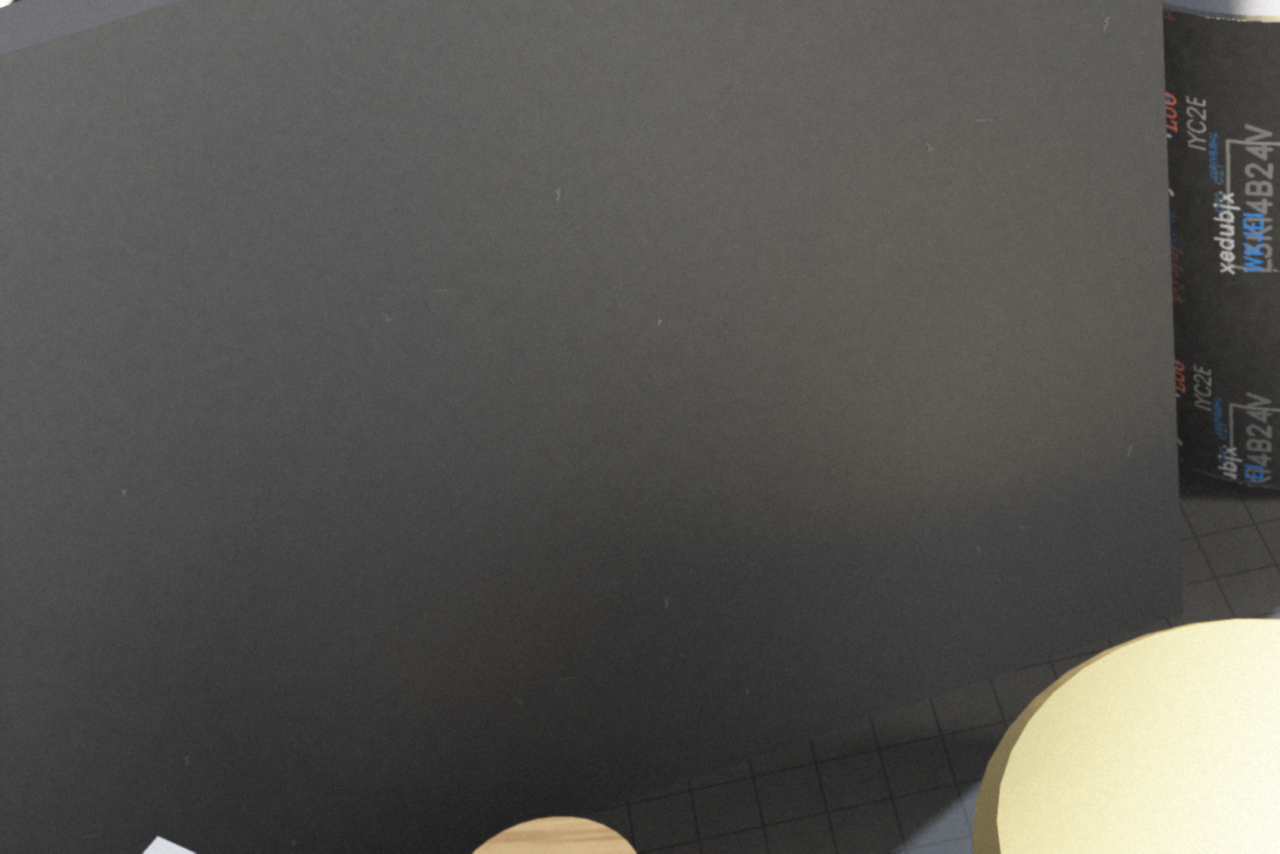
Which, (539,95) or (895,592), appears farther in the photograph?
(895,592)

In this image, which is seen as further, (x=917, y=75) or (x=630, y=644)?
(x=630, y=644)

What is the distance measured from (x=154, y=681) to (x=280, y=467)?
0.148ft

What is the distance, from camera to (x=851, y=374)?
0.319 meters

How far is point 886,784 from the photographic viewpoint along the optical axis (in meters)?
0.356

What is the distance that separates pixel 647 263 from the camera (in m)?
0.297

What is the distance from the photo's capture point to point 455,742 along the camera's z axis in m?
0.345

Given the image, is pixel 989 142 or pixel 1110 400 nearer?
pixel 989 142

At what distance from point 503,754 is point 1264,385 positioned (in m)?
0.153

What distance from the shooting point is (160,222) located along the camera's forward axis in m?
0.273

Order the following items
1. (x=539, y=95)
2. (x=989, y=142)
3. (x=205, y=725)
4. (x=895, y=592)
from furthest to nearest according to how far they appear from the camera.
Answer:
(x=895, y=592) > (x=205, y=725) > (x=989, y=142) > (x=539, y=95)

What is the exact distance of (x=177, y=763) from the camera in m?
0.332

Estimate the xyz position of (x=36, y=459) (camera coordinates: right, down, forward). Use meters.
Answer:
(-0.086, 0.005, 0.290)

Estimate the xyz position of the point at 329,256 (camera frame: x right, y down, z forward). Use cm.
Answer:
(-4.3, -2.4, 28.3)

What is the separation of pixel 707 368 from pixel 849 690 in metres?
0.080

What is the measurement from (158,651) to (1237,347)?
0.644 feet

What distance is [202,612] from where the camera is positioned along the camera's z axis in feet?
1.032

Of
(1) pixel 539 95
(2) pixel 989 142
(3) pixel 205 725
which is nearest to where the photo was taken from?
(1) pixel 539 95

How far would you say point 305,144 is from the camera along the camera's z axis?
27.2 centimetres

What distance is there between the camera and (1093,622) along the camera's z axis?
368mm

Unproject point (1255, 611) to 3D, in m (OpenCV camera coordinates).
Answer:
(0.112, 0.033, 0.369)

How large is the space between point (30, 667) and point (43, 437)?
44 mm

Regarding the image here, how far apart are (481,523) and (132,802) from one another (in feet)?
0.252
